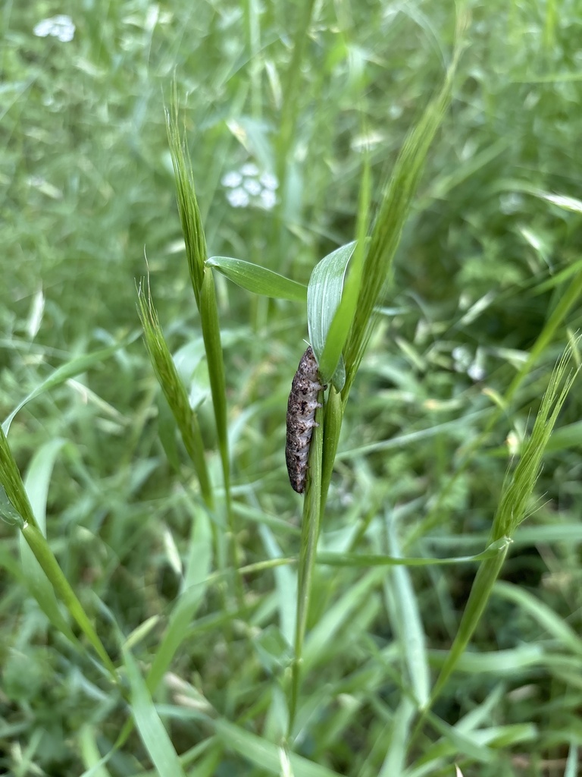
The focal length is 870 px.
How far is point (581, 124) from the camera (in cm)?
45.0
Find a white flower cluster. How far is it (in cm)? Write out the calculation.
Pixel: (251, 187)
Opposite edges: (220, 180), (276, 195)
Apparent span = sqrt((276 - 220)^2 + (195 - 180)^2) = 58 px
True span: about 2.8 cm
Distance = focal length * true span / apparent span = 870 * 2.8 / 58 = 42.0 cm
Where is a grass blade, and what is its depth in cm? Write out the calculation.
Pixel: (258, 279)
Opposite edges: (207, 259), (306, 297)
Apparent span = sqrt((306 - 207)^2 + (297 - 259)^2) = 106 px
True span: about 2.5 cm
Distance = focal length * true span / apparent span = 870 * 2.5 / 106 = 20.5 cm
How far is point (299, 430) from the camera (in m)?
0.20
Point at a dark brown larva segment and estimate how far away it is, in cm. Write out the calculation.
Pixel: (301, 419)
Opposite edges: (295, 490), (310, 346)
Apparent span = sqrt((310 - 295)^2 + (490 - 346)^2) = 145 px
True span: about 3.5 cm
Distance = focal length * true span / apparent span = 870 * 3.5 / 145 = 21.0 cm
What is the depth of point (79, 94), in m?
0.49
